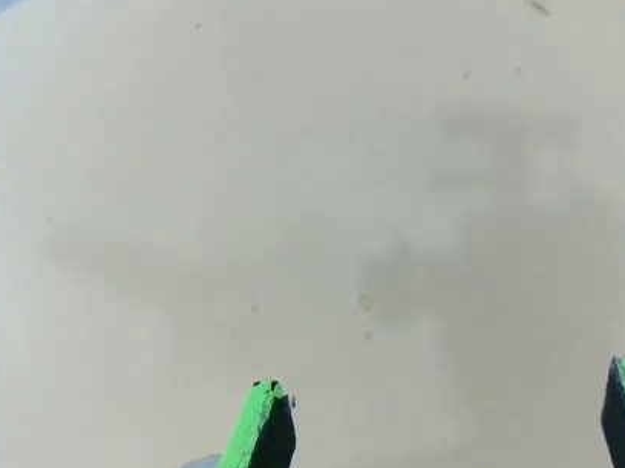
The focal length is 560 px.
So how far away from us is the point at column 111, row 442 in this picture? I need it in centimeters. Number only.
41.7
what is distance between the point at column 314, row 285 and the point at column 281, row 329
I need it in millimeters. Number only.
40
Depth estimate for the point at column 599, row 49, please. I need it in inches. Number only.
13.1
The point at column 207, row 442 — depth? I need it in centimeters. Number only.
39.4
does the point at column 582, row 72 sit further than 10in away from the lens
Yes
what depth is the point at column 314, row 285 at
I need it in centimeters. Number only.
37.8
